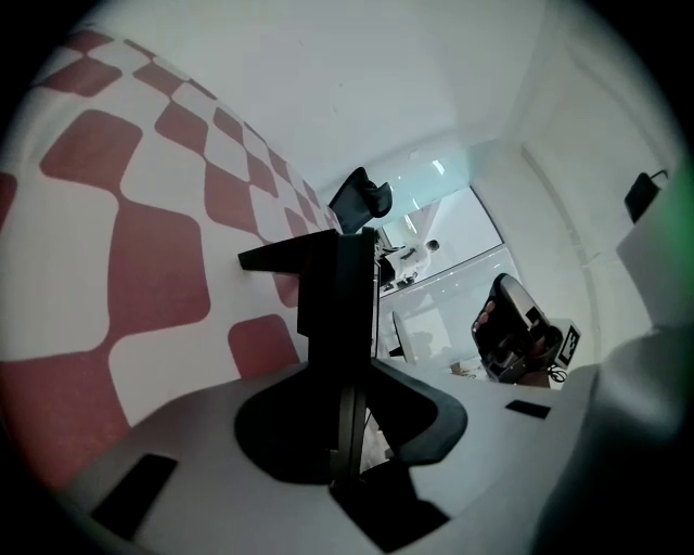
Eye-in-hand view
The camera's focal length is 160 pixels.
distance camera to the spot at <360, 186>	82.3cm
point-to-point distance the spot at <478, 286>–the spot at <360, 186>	168.5cm
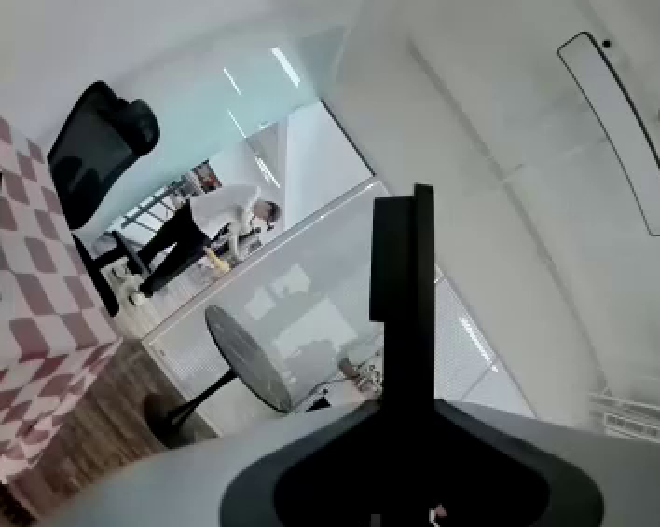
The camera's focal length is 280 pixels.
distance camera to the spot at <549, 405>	218.5cm
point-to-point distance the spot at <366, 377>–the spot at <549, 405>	210.7cm
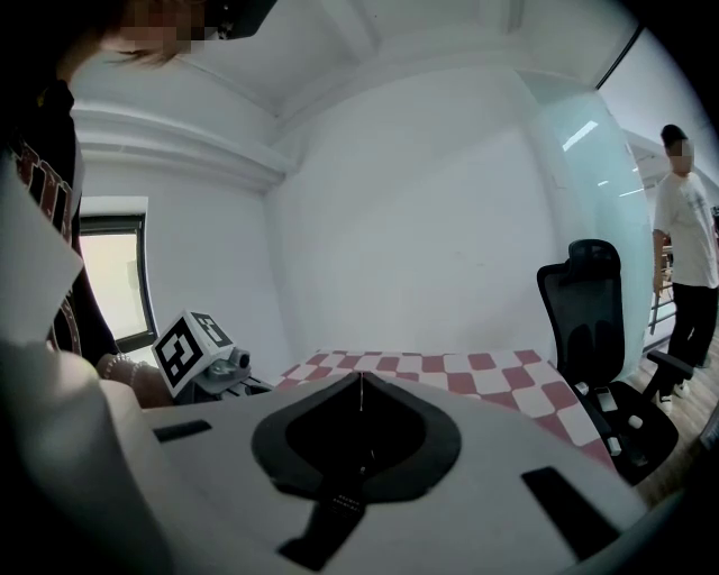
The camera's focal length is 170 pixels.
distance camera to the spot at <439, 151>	80.0cm
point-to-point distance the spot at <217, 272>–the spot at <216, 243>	23.8cm
